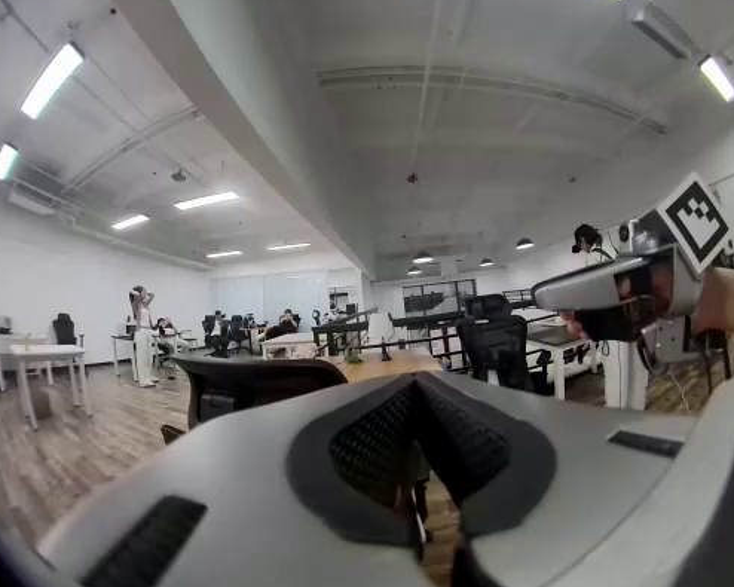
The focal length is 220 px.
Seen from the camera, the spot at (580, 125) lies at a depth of 1.82 m.
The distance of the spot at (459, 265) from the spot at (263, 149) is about 5.83 m.
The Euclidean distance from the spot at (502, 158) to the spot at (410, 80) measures 2.36 m.
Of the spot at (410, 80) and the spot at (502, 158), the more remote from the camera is the spot at (502, 158).
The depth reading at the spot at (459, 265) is 5.96 m.
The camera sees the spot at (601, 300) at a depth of 0.12 m.
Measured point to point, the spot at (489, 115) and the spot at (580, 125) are 1.61 m apart.
